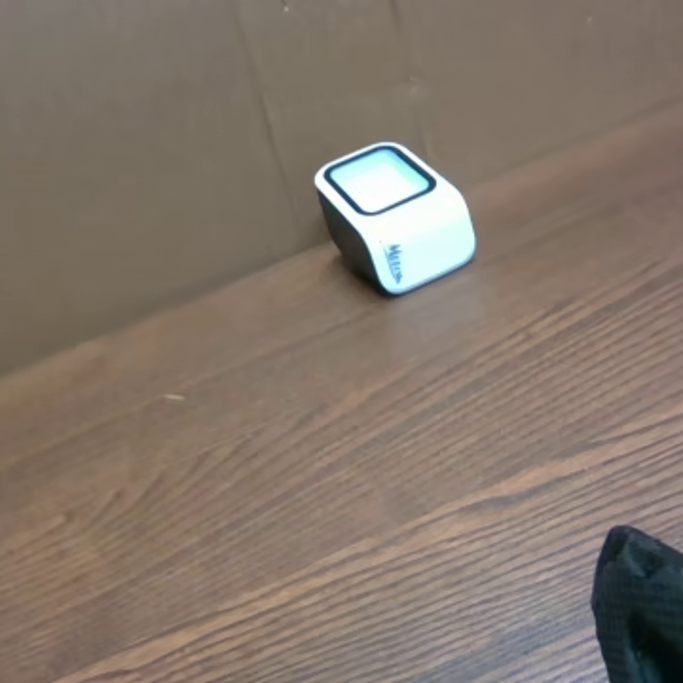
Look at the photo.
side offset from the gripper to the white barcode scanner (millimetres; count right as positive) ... 108
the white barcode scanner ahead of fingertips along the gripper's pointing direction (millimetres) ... 403
